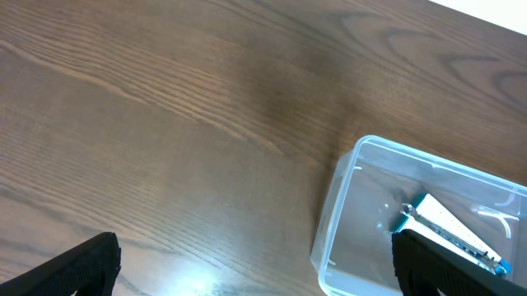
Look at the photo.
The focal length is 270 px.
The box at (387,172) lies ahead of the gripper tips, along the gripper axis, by 28 cm.
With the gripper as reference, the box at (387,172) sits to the right.
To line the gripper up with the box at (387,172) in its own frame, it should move 18 cm to the right and 14 cm down.
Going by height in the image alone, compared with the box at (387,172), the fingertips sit lower.
